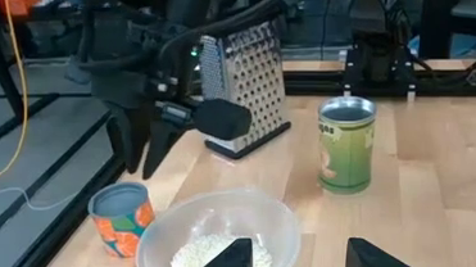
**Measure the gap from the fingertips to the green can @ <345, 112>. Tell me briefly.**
409 millimetres.

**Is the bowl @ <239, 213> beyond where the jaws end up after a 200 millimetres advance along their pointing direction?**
yep

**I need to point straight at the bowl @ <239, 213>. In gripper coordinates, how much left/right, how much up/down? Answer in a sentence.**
To line the gripper up with the bowl @ <239, 213> in its own frame, it should move 34 millimetres left and 134 millimetres down.

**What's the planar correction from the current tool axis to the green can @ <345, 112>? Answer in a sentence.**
The gripper should go 91 millimetres right and 36 millimetres down.

